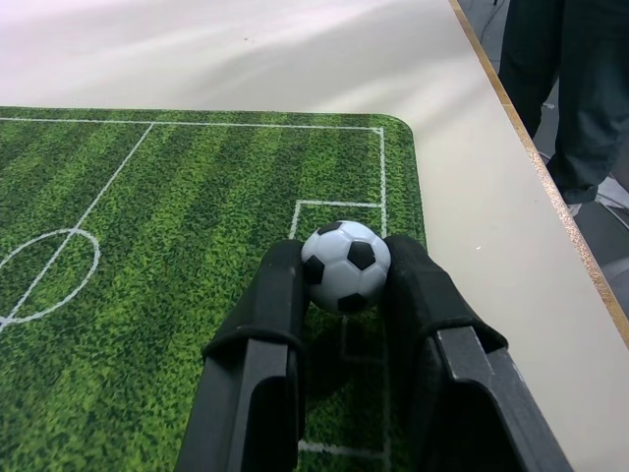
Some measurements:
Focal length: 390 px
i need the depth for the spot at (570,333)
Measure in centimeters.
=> Roughly 9.6 centimetres from the viewpoint.
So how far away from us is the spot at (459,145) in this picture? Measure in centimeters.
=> It's about 15.6 centimetres away.
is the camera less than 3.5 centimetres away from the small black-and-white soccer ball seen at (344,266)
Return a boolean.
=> false
